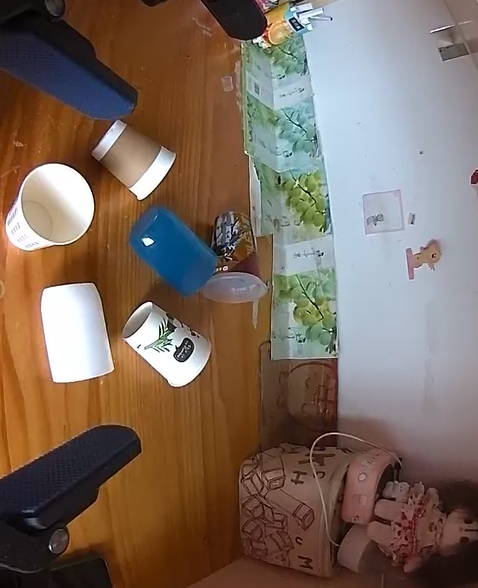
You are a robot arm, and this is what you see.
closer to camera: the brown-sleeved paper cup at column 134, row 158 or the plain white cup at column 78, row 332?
The plain white cup

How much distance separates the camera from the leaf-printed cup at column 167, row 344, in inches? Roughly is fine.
15 in

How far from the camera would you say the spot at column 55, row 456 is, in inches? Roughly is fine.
3 in

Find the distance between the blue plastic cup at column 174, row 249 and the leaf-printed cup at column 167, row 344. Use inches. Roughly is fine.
4 in

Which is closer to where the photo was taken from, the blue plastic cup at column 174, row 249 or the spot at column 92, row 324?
The spot at column 92, row 324

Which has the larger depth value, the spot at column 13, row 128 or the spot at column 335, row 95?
The spot at column 335, row 95

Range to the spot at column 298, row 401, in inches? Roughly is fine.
25 in

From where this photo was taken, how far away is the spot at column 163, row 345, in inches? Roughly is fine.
15 in

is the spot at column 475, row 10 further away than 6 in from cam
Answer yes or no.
Yes

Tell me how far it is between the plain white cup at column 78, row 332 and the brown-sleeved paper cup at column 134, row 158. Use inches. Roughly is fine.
8 in

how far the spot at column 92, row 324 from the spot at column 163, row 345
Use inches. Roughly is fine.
3 in

